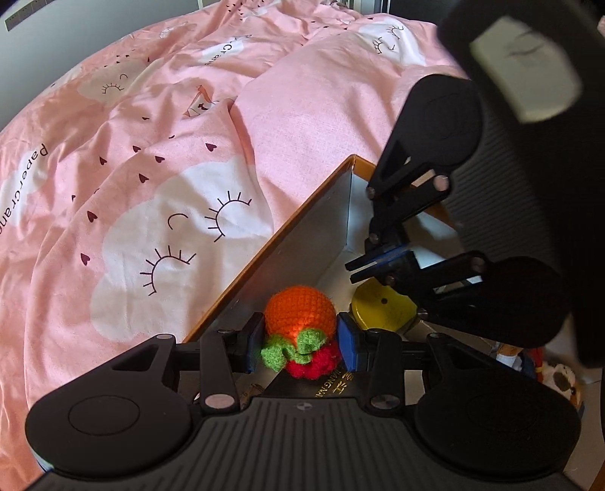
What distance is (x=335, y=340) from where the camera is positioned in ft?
0.48

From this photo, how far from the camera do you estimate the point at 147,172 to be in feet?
0.93

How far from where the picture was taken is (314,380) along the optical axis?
0.596 ft

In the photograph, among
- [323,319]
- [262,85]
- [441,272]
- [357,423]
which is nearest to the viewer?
[357,423]

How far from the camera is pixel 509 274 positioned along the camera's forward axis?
92 millimetres

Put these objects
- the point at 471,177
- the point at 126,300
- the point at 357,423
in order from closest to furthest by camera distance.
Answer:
the point at 357,423 < the point at 471,177 < the point at 126,300

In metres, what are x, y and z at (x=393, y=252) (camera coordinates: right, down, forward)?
(0.051, 0.000, 0.155)

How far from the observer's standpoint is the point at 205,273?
24.8cm

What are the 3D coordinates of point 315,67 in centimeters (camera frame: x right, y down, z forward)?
(1.5, -22.7, 29.3)

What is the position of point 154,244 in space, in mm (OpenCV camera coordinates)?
(-140, -8, 242)

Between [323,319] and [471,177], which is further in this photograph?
[323,319]

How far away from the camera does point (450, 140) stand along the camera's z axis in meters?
0.10

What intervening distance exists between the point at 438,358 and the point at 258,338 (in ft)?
0.26

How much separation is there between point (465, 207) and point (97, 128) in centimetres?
51.5

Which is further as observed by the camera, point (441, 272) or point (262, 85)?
point (262, 85)

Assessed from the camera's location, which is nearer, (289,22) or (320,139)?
(320,139)

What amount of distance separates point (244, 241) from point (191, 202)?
0.07m

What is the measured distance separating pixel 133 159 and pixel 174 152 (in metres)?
0.05

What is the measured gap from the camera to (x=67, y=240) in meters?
0.21

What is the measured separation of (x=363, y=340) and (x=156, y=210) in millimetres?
241

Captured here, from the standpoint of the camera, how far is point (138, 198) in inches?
10.36

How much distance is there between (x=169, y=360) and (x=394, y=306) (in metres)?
0.18

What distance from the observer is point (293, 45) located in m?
0.48
